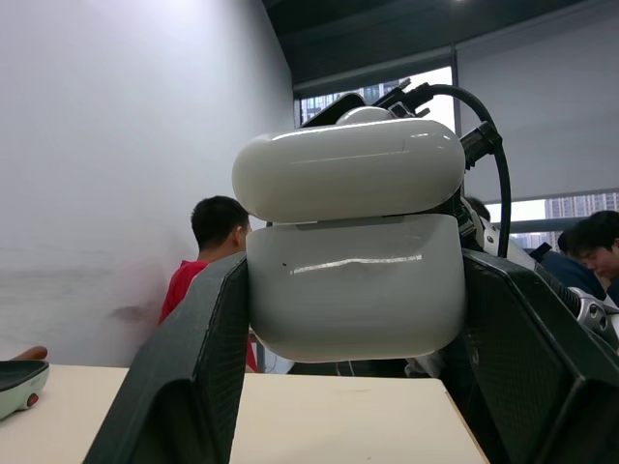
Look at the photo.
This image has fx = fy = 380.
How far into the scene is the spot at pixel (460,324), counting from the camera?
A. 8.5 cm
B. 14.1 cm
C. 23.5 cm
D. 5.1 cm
A. 8.5 cm
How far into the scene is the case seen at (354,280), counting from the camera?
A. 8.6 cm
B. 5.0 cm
A. 8.6 cm
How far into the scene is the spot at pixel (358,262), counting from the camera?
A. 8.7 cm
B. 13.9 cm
A. 8.7 cm
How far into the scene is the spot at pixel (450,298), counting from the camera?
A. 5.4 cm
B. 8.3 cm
B. 8.3 cm
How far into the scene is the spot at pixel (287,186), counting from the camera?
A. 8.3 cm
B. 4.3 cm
A. 8.3 cm
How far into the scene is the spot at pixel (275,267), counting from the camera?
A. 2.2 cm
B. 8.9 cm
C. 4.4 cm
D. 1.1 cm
B. 8.9 cm
